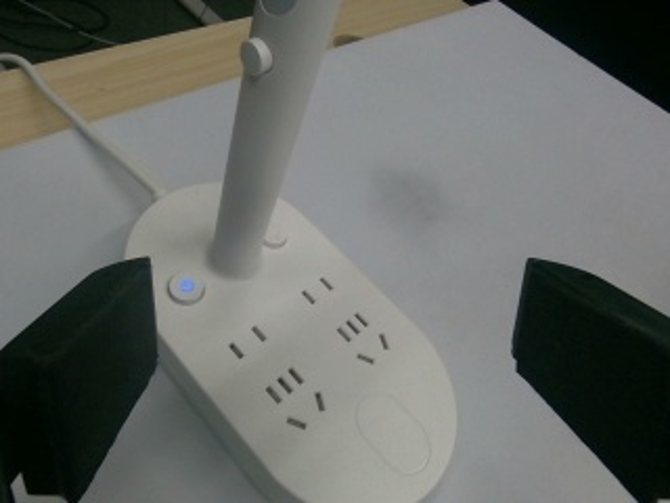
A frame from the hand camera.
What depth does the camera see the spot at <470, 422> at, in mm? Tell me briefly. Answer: It's 239 millimetres away.
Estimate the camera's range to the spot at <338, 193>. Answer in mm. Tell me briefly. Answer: 306 millimetres from the camera.
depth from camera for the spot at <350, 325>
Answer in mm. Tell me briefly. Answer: Roughly 213 millimetres.
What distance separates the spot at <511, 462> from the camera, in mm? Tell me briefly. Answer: 233 millimetres, roughly.
